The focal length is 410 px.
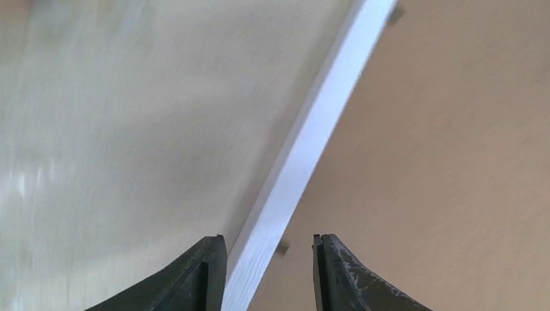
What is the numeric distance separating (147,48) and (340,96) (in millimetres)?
95

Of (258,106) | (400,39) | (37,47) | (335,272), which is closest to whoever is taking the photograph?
(335,272)

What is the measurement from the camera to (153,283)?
0.096m

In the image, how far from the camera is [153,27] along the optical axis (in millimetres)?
179

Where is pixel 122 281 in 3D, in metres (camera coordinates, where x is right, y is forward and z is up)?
(-0.069, 0.182, -0.057)

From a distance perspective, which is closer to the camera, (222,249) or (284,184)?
(222,249)

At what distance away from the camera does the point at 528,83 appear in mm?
246

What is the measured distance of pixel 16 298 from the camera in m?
0.169

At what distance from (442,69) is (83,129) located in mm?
186

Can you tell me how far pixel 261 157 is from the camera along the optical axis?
197 mm

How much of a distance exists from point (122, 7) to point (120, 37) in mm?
12

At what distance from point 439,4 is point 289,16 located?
0.296 ft

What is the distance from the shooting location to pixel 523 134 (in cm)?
24.6

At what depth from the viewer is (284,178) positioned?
20.1 cm

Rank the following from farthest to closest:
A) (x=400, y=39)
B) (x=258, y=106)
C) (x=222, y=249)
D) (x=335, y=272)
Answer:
1. (x=400, y=39)
2. (x=258, y=106)
3. (x=222, y=249)
4. (x=335, y=272)

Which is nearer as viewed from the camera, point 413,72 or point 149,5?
point 149,5

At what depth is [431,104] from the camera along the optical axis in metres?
0.224

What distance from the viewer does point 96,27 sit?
172 millimetres

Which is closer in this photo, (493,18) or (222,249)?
(222,249)

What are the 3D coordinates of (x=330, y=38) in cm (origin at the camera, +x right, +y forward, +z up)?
(2.8, 20.5, 5.8)

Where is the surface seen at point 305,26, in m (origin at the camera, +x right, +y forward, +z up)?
(0.015, 0.201, 0.063)

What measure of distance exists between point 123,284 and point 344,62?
0.494ft

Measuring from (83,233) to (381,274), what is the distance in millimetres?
153
